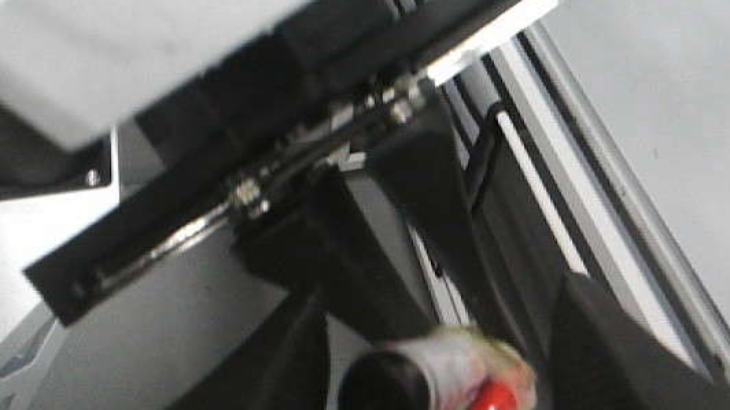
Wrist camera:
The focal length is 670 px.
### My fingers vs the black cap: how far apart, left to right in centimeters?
About 1.0 cm left, I think.

